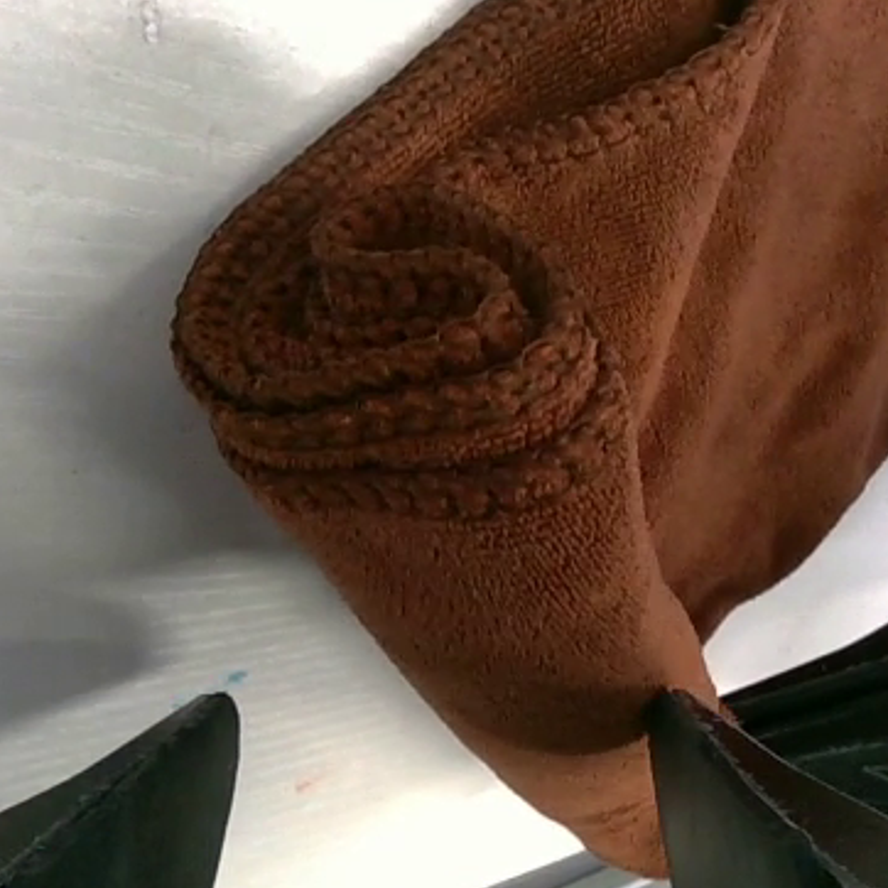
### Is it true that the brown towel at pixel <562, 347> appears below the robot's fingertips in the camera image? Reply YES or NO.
NO.

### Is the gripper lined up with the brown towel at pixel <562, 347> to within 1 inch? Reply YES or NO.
NO.

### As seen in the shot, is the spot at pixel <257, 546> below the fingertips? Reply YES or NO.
NO.

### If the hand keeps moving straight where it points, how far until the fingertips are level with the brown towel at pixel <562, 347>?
0.9 centimeters or so.

